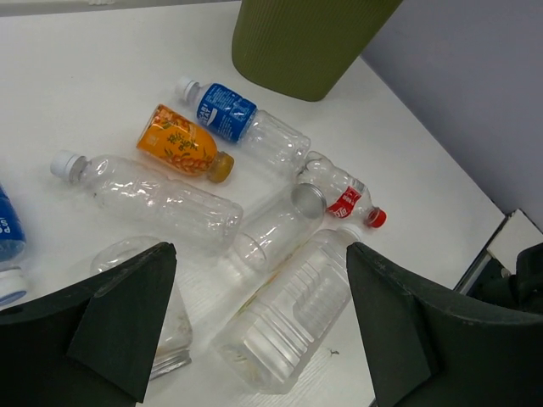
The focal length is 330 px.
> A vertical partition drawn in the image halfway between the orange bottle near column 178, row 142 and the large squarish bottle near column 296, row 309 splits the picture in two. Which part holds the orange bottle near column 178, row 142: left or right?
Left
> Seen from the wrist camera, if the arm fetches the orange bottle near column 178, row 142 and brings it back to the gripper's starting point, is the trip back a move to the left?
No
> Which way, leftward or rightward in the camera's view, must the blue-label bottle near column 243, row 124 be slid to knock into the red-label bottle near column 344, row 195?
Rightward
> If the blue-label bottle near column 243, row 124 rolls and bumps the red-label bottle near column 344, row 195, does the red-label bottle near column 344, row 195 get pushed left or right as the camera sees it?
Right
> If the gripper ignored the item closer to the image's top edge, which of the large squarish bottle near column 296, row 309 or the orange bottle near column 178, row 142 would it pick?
The large squarish bottle
